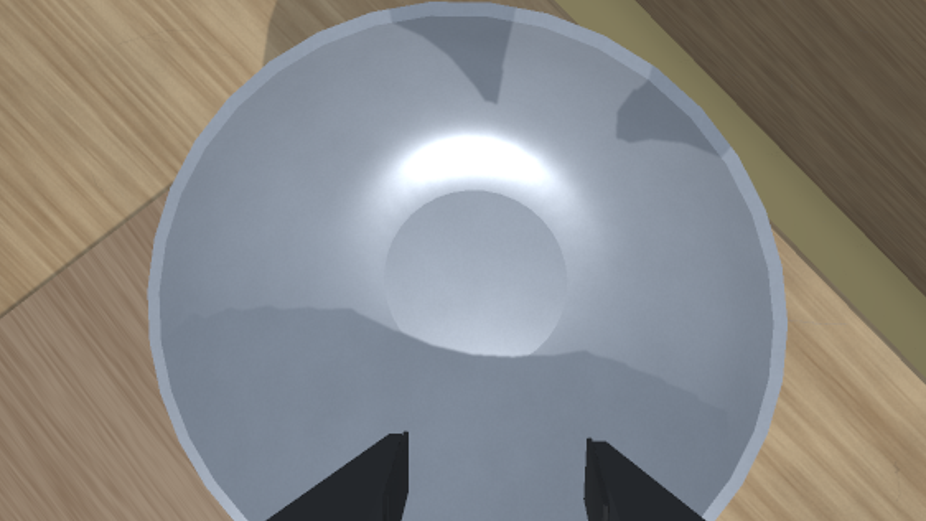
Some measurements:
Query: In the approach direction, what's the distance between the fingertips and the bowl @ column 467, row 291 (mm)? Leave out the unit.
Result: 82
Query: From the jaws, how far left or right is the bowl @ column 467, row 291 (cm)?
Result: 1.1 left
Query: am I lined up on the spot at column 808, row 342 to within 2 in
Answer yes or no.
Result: No
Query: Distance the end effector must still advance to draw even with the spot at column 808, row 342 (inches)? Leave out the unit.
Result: 3.2
